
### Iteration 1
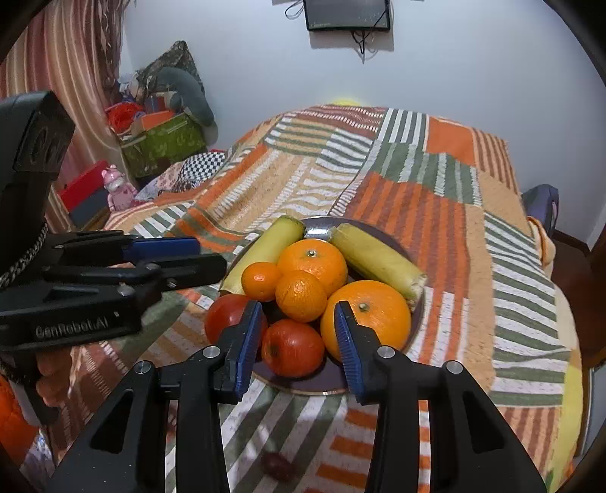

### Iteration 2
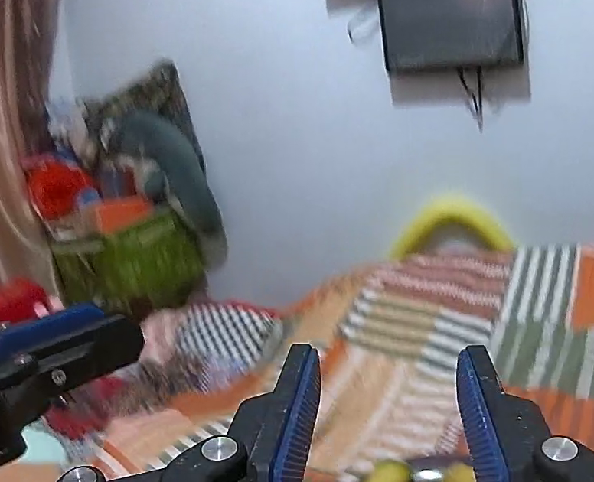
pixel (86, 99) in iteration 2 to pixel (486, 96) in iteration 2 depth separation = 74 centimeters
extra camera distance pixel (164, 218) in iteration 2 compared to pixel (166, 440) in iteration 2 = 117 centimeters
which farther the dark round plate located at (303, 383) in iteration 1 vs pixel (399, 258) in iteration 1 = Pixel (399, 258) in iteration 1
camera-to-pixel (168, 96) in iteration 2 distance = 167 centimeters
